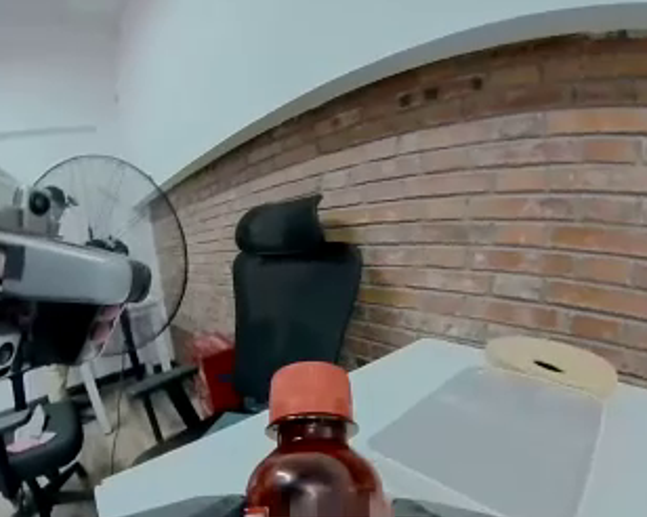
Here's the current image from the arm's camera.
Find the depth of pixel (469, 427). In centimeters, please.
=> 28.9
Let me check the distance from pixel (28, 278) to pixel (169, 366). In centimeters, please.
=> 214.5
Checking: how far is pixel (194, 282) from my camera right now in centimeters?
=> 196.6
Depth estimate for pixel (253, 465), please. In centimeters, please.
=> 35.9
Where along the depth axis is pixel (568, 288), counting from the camera in centimeters?
=> 58.8
how far away is pixel (59, 127) from the camera in this shot
In centimeters, please.
=> 218.5
How far does pixel (28, 278) lie from the point of view of this shot in centimeters?
=> 13.5
